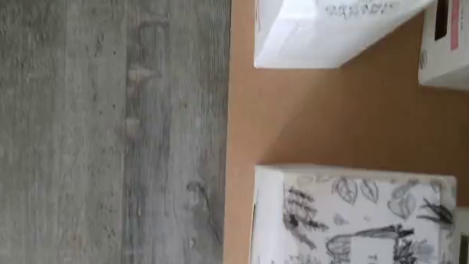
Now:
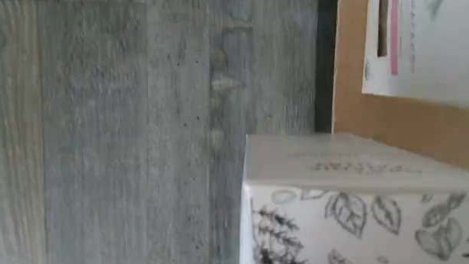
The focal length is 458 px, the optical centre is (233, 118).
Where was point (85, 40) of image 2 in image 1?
[8, 32]
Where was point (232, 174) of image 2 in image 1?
[147, 161]
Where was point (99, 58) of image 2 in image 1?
[20, 48]
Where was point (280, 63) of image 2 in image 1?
[194, 55]
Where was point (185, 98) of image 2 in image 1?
[102, 86]
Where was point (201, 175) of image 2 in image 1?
[116, 163]
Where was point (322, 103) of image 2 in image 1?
hidden
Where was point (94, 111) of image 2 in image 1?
[13, 98]
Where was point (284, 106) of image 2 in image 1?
[198, 95]
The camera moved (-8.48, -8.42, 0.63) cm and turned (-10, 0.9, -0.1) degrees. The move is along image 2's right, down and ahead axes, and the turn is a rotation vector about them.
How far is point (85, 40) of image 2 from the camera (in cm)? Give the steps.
Same point in image 1: (8, 32)
Lens distortion: small
Corrected for the turn = (8, 32) rotated by (10, -0.9, 0.1) degrees = (-12, -56)
Shift in x = -12 - 85 = -97 px
Pixels from centre = -12 - 233 = -245 px
Depth = (focal length * move right - pixels from centre * move ahead) / shift = (458 * (-8.48) - (-245) * 0.63) / (-97) = (-3883.84 - (-154.35)) / (-97) = -3729.49 / (-97) = 38.4 cm
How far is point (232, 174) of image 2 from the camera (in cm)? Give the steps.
Same point in image 1: (147, 161)
Lens distortion: small
Corrected for the turn = (147, 161) rotated by (10, -0.9, 0.1) degrees = (140, 81)
Shift in y = 81 - 174 = -93 px
Pixels from centre = 81 - 118 = -37 px
Depth = (focal length * move down - pixels from centre * move ahead) / shift = (458 * (-8.42) - (-37) * 0.63) / (-93) = (-3856.36 - (-23.31)) / (-93) = -3833.05 / (-93) = 41.2 cm
